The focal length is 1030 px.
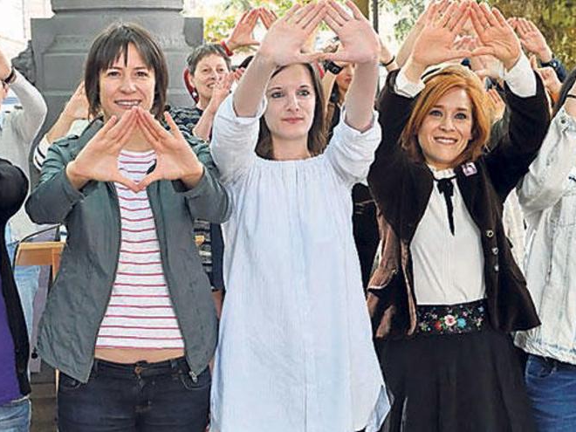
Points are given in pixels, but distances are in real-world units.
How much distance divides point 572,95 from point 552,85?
0.88 metres

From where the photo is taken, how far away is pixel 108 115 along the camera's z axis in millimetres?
3090

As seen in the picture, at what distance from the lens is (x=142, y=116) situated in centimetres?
274

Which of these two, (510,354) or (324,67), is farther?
(324,67)

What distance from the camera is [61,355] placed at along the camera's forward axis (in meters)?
2.86

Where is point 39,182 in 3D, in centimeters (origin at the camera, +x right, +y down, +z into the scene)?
(-70, -9, 290)

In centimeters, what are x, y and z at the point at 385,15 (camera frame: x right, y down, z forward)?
(219, -451, 2325)

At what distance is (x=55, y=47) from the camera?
5.94 m

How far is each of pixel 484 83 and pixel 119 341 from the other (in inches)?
83.0

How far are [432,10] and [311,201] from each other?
741mm

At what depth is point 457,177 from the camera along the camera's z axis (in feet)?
11.1

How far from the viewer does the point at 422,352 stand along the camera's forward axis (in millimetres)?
3269

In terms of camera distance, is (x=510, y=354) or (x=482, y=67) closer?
(x=510, y=354)

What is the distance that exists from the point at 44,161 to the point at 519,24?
1693mm

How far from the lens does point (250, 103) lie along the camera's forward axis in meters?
2.90

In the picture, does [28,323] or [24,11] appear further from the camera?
[24,11]

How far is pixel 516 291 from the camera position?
3.29 meters

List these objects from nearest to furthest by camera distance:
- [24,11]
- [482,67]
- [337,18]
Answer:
[337,18], [482,67], [24,11]

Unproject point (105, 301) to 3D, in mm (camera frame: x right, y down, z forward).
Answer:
(-510, 239, 2862)

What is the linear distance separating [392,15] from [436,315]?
66.6 feet

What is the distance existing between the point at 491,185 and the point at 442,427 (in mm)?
803

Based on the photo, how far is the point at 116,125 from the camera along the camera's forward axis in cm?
276

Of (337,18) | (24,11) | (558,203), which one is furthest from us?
(24,11)
